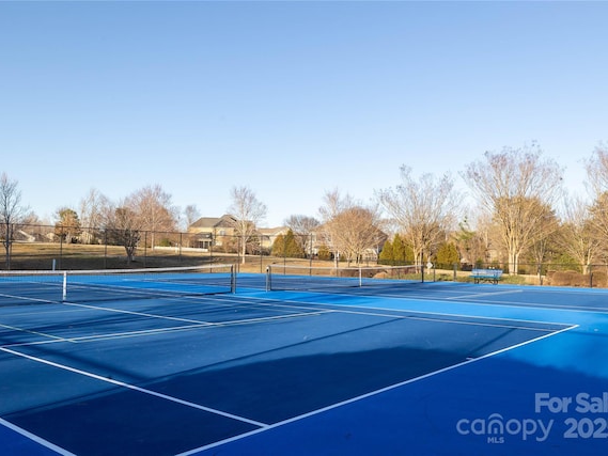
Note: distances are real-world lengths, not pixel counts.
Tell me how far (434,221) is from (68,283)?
89.2 feet

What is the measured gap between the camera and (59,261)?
36.2 m

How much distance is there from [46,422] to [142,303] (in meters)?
12.5

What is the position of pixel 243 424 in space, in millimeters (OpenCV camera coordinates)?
(-628, 2027, 5370)

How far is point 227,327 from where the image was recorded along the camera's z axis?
12357 mm

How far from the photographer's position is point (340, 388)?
6.93m

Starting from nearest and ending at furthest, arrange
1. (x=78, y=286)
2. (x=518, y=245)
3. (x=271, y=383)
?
(x=271, y=383) < (x=78, y=286) < (x=518, y=245)

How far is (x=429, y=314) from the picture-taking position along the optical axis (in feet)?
51.1

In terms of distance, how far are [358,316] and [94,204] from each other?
211 ft

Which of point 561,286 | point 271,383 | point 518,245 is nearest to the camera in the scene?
point 271,383

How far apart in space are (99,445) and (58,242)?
52083 mm

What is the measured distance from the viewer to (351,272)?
128 ft

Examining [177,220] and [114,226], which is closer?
[114,226]

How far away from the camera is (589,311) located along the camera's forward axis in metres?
17.1

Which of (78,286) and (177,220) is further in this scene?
(177,220)

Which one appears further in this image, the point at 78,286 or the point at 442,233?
the point at 442,233

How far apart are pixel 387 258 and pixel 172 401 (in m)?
40.8

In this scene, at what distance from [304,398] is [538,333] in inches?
311

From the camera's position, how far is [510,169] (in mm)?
39266

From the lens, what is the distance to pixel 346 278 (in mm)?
35690

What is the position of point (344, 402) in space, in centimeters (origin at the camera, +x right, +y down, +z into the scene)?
(49, 209, 626)

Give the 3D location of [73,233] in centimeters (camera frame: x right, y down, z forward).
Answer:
(-2583, 60, 5829)

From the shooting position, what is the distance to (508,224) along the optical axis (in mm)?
39078
